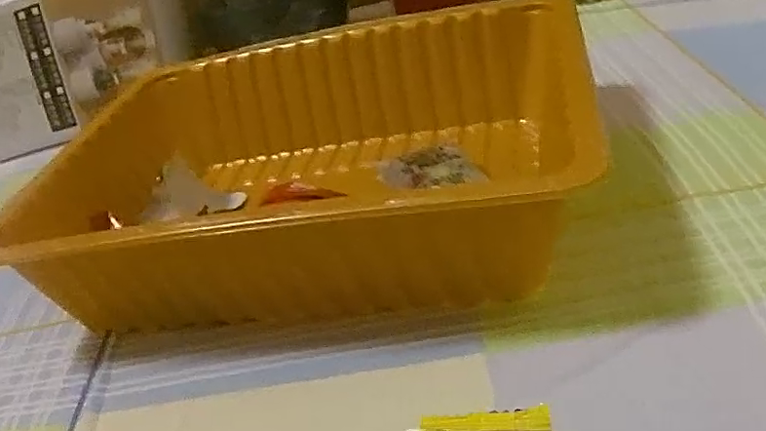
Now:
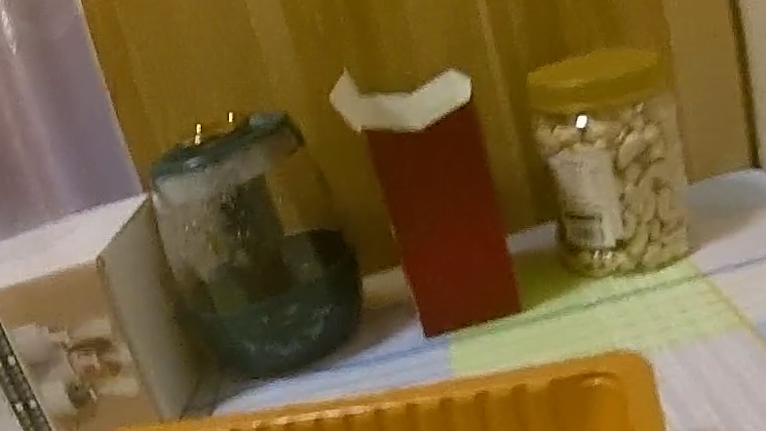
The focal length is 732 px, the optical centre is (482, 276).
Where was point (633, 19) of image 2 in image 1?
out of view
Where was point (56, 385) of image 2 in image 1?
[83, 72]
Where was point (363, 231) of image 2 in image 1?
out of view
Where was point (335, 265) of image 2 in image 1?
out of view
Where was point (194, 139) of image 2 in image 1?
out of view
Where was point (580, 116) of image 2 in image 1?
out of view
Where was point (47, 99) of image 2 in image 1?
out of view
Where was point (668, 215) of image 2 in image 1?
out of view
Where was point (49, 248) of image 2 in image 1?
out of view
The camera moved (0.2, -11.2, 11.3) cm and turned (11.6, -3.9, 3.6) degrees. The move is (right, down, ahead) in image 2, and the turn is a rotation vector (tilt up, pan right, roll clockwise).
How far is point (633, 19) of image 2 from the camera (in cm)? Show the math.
In image 1: out of view, so can't triangulate
Estimated depth ≈ 55.3 cm
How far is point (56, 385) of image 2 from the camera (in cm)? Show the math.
In image 1: (83, 72)
Lens distortion: too large to triangulate
Estimated depth ≈ 43.6 cm
